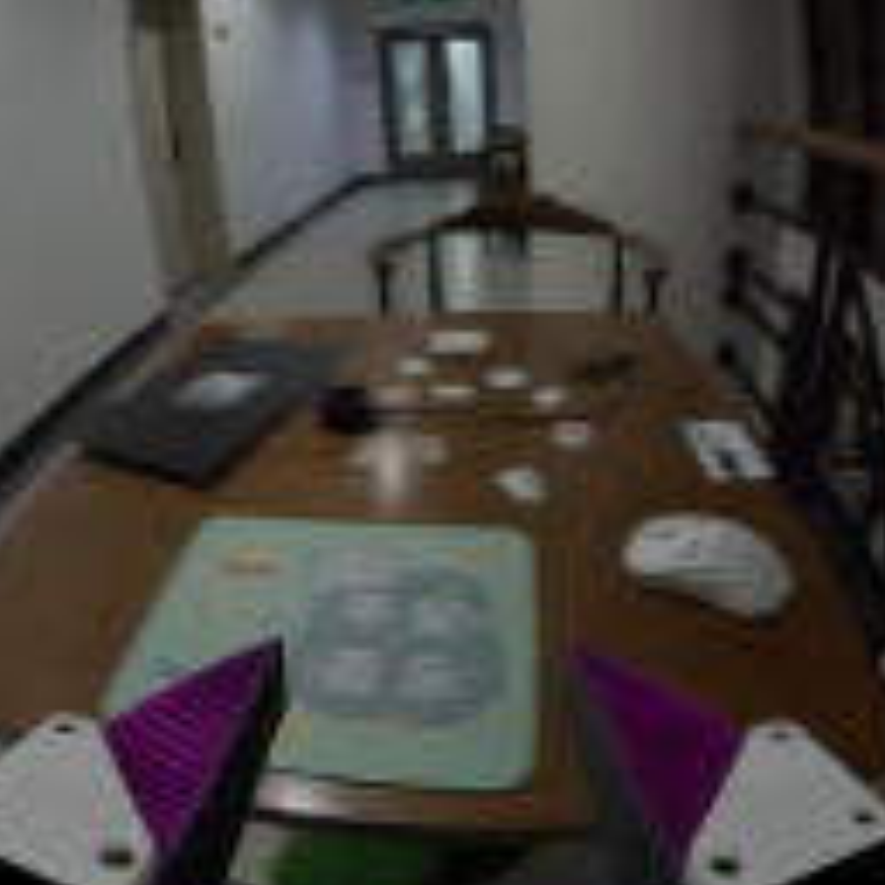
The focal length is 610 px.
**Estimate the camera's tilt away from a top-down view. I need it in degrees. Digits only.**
58

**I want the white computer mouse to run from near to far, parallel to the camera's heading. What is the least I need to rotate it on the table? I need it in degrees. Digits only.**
59

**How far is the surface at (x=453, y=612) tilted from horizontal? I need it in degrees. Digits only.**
1

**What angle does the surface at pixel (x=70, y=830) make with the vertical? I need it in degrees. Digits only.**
62

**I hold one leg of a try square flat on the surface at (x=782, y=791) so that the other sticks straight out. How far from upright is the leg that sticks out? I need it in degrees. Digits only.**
28

